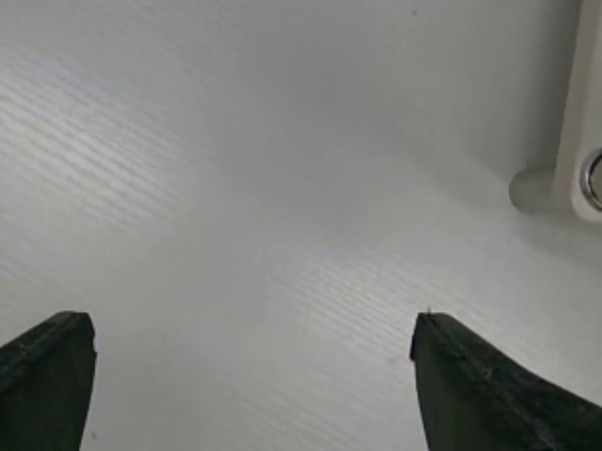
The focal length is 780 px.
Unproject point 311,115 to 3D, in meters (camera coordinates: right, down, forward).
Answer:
(0.005, -0.055, 0.389)

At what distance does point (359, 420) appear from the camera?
391 millimetres

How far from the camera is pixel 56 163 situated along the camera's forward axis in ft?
1.159

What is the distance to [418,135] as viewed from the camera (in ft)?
1.328

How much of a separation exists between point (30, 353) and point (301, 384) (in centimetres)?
27.7

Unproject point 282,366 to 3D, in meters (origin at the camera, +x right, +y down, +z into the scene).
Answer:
(-0.009, 0.070, 0.381)

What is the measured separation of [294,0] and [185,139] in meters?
0.089

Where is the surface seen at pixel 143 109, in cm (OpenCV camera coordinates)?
(-7.4, -5.4, 36.5)

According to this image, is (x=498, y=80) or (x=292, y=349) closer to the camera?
(x=292, y=349)

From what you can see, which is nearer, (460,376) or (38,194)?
(460,376)

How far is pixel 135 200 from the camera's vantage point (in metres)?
0.363

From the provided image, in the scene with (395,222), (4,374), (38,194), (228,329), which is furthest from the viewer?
(395,222)

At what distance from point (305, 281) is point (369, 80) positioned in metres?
0.108

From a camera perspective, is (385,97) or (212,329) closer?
(212,329)

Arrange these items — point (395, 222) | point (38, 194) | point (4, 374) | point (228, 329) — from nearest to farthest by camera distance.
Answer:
1. point (4, 374)
2. point (38, 194)
3. point (228, 329)
4. point (395, 222)

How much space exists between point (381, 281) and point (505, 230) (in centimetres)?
7.7

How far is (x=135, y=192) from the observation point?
363mm

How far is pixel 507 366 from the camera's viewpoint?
0.110 metres

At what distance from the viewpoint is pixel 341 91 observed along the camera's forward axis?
0.394 m

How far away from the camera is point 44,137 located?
35.2 cm

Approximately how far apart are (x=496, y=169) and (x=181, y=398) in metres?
0.203

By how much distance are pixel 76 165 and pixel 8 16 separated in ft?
0.240

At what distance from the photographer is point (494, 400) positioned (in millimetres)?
97
